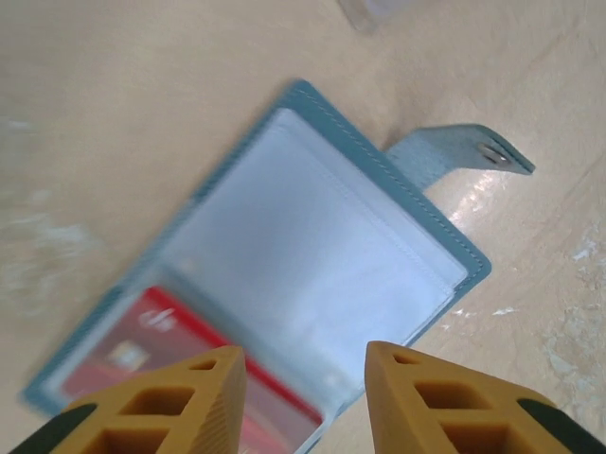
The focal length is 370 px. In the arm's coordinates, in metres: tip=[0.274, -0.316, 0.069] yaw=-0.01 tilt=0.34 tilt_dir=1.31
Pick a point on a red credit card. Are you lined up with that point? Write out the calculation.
Red credit card: pixel (158, 333)
Where the gripper would land: (291, 299)
Gap right in the image ~ -0.048 m
Gap up in the image ~ -0.009 m
Image right, in the arm's axes = (cos(yaw), sin(yaw)) = (cos(-0.01), sin(-0.01)) = (1.000, -0.010)
Image up, in the arm's axes = (-sin(yaw), cos(yaw)) = (0.010, 1.000)
Move = gap right * image right + gap up * image up = -0.048 * (1.000, -0.010) + (-0.009) * (0.010, 1.000) = (-0.048, -0.009) m
New position = tip + move = (0.274, -0.316) + (-0.048, -0.009) = (0.226, -0.325) m
Distance to move = sqrt((-0.048)**2 + (-0.009)**2) = 0.049 m
Lined up (within 0.02 m)? 0.049 >= 0.02, so no
